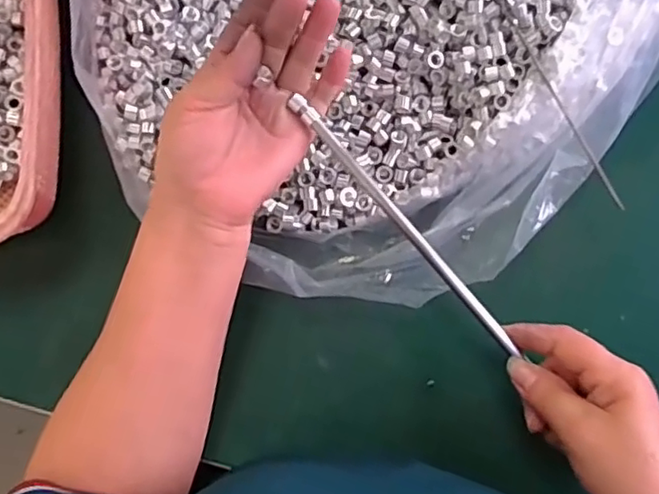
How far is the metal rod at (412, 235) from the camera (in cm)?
38.8
